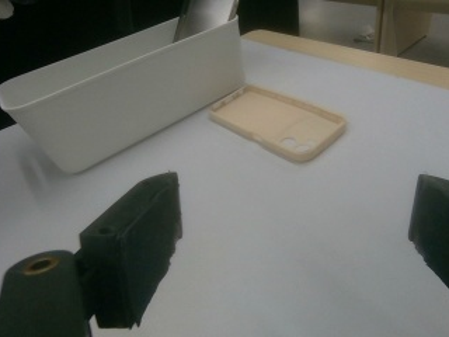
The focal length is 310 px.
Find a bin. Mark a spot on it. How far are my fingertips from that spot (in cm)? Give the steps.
Where the fingertips would meet: pixel (291, 186), depth ≈ 11.2 cm
Bin: pixel (112, 106), depth ≈ 33.4 cm
Forward = object depth - fingertip depth = 33.4 - 11.2 = 22.2 cm
Right of the fingertips ≈ -17.9 cm
Down from the fingertips ≈ -7.5 cm
Total distance = √(forward² + right² + down²) = √(22.2² + (-17.9)² + (-7.5)²) = 29.5 cm
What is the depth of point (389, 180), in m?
0.276
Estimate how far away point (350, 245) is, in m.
0.235
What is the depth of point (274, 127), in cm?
36.2
